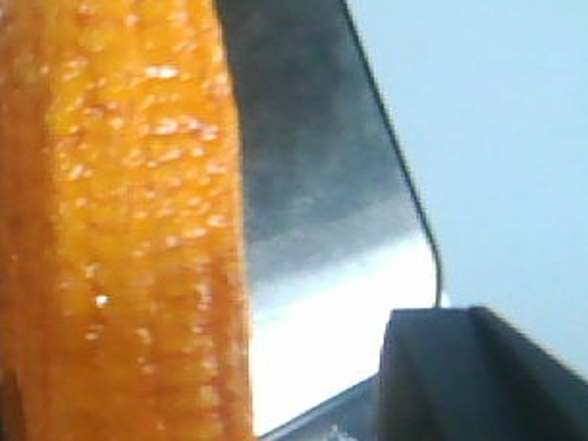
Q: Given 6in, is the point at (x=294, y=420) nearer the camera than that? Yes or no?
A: no
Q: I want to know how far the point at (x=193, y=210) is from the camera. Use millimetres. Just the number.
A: 147
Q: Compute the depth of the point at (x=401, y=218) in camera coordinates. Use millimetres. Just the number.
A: 208
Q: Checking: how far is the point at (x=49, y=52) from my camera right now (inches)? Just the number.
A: 6
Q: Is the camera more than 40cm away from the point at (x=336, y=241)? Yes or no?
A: no
